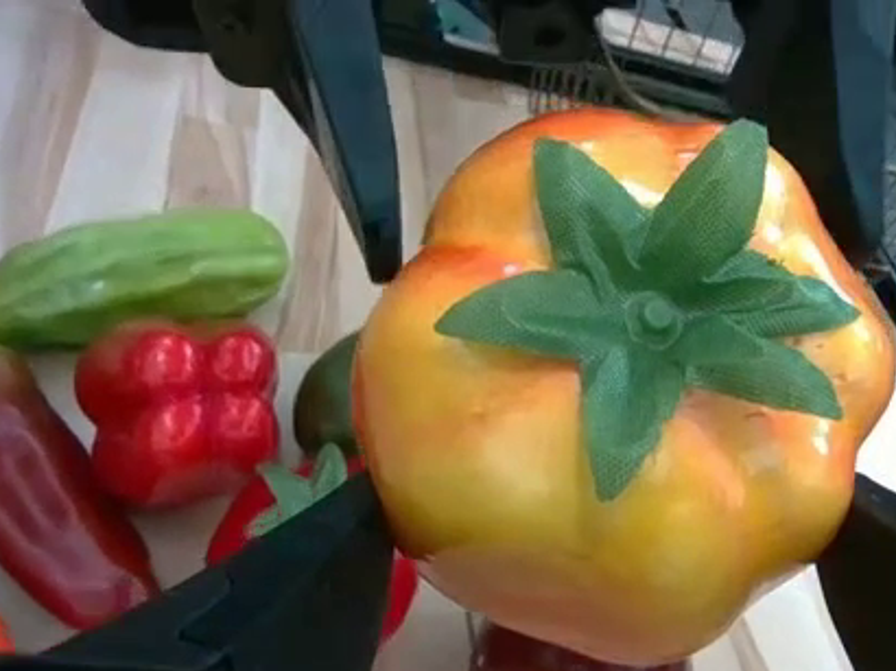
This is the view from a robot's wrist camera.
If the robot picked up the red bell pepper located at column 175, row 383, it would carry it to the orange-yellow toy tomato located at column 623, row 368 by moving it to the right in the frame.
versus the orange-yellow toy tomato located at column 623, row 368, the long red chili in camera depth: farther
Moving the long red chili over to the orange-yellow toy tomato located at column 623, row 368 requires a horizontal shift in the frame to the right.
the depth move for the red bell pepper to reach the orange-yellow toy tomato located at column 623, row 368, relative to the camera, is closer
